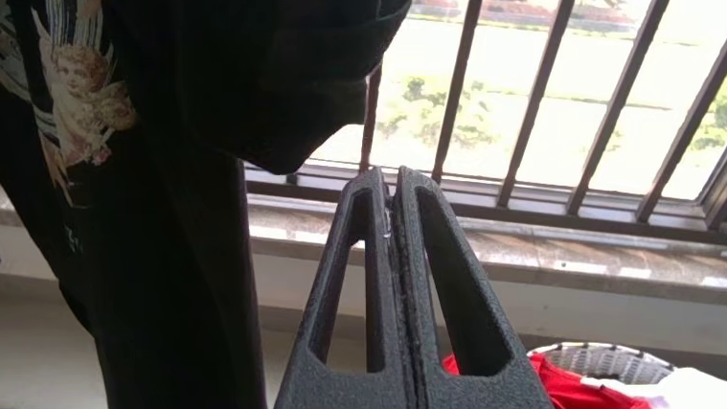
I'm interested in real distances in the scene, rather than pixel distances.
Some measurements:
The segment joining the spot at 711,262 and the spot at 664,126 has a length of 11.4 in.
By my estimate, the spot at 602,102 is 41.4 in from the camera.
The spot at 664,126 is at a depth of 42.7 in.
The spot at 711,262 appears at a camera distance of 46.4 in.
